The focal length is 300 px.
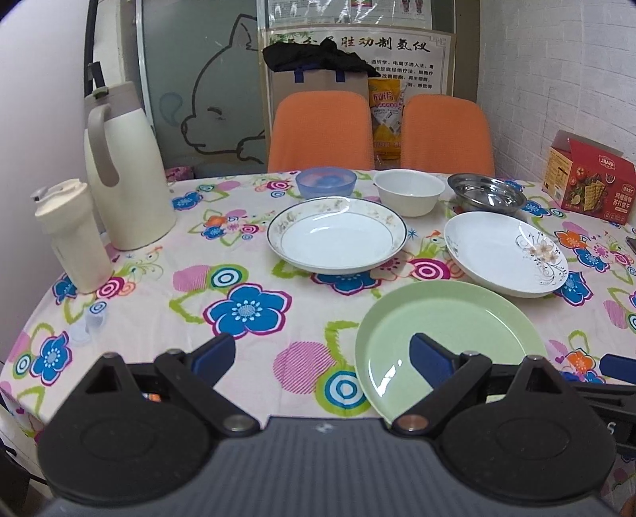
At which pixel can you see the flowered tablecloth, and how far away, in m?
(247, 278), 0.343 m

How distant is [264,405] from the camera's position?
0.21 meters

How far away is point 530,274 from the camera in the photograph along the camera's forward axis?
322mm

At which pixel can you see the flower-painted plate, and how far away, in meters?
(504, 250), 0.370 meters

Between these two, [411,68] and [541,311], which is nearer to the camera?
[541,311]

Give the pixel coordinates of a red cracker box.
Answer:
(588, 178)

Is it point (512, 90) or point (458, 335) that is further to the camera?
point (512, 90)

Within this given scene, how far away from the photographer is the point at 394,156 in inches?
52.23

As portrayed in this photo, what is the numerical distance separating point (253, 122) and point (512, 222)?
4.714 ft

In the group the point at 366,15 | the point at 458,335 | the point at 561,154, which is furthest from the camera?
the point at 366,15

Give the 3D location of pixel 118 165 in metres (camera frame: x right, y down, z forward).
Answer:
(-0.297, -0.140, 0.324)

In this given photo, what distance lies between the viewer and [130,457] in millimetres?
40

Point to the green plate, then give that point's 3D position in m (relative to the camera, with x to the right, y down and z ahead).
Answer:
[449,337], at (0.116, 0.070, 0.262)

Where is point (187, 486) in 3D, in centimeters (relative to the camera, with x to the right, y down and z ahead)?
(-2.5, 4.0, 3.7)

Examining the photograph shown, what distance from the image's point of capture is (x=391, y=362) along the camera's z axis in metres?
0.24

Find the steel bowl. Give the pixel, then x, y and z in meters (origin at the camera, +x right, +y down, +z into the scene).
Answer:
(487, 193), at (0.287, -0.129, 0.471)

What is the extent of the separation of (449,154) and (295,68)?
74.0cm

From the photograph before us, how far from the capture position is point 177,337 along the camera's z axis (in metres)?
0.27

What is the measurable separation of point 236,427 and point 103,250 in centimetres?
41.3

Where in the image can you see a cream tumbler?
(74, 235)

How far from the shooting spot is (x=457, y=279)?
327mm

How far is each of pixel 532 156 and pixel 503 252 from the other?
0.81 meters

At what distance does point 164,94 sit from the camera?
1298mm
